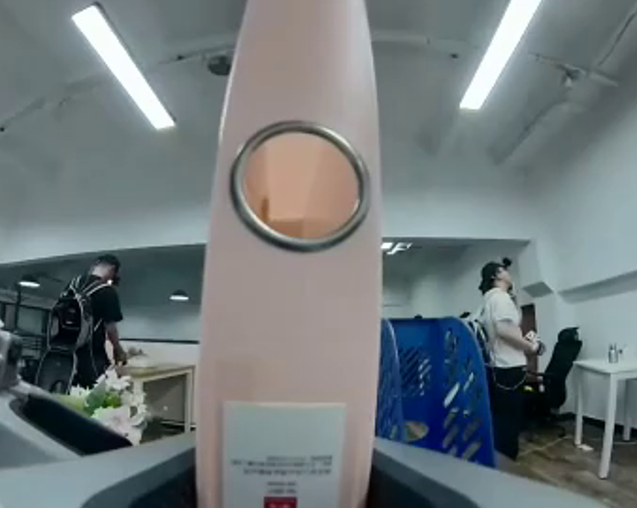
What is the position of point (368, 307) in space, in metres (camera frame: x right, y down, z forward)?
(0.014, 0.014, 0.075)

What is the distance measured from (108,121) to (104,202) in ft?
3.542

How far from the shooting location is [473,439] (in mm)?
218

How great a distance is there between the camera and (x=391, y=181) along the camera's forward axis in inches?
126.77

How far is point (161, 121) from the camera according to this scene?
7.036 feet

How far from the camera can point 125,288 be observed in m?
4.904

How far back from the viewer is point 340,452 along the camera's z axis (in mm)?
64

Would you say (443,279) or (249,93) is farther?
(443,279)

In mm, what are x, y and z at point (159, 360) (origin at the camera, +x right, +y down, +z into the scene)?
(-1688, 1104, 2598)

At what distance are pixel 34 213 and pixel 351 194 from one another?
555.7cm

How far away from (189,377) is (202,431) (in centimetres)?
310.3

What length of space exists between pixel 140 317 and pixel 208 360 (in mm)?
5987

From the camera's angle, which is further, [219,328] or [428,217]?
[428,217]

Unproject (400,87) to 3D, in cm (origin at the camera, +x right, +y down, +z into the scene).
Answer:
(82.7, -167.3, 267.3)

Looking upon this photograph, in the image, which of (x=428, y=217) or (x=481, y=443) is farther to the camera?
(x=428, y=217)

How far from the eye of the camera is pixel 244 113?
8.3cm

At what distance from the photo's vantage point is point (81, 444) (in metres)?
0.152

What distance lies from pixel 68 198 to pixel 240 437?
499.1 centimetres

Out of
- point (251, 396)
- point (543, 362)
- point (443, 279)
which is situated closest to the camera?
point (251, 396)

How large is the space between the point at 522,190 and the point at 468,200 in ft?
2.619

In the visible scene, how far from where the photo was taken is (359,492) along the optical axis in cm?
6.4

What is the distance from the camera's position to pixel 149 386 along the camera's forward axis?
2.190m

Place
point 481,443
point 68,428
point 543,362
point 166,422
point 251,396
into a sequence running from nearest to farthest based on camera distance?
point 251,396 < point 68,428 < point 481,443 < point 166,422 < point 543,362
